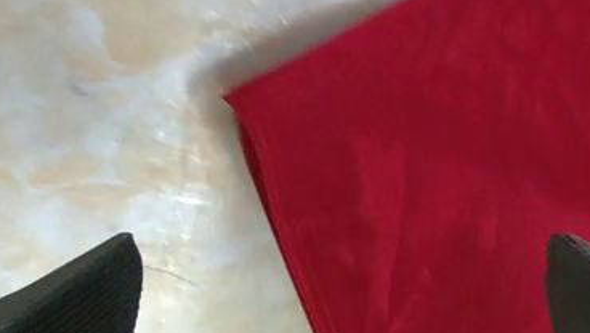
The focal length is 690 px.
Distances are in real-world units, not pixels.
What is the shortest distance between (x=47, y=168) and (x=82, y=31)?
4.1cm

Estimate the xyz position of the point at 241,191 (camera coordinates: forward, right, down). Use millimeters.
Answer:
(239, -18, 8)

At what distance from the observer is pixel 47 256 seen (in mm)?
213

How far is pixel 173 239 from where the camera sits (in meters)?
0.23

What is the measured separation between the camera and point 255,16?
8.72 inches

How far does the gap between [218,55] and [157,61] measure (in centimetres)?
2.0

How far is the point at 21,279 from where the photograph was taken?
0.692ft

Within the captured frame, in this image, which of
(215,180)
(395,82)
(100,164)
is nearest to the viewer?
(100,164)

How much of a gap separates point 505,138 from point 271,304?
0.397 ft

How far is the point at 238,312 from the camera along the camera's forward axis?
253 mm

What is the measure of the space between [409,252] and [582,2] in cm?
12.8

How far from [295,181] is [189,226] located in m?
0.04

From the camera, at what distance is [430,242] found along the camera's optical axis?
0.29 meters

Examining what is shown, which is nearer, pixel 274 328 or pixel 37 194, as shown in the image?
pixel 37 194

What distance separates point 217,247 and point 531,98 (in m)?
0.15

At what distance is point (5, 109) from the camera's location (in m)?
0.20

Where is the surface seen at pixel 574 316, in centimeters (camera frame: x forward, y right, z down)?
(12.5, 5.2, 2.8)

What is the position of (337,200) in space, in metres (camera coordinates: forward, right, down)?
(0.256, 0.016, 0.013)

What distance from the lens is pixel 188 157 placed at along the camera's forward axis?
0.738ft

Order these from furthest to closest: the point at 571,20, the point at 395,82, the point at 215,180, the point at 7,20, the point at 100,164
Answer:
the point at 571,20
the point at 395,82
the point at 215,180
the point at 100,164
the point at 7,20

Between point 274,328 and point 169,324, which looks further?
point 274,328

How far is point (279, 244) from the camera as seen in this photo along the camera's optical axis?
0.25m

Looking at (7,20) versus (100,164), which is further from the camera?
(100,164)
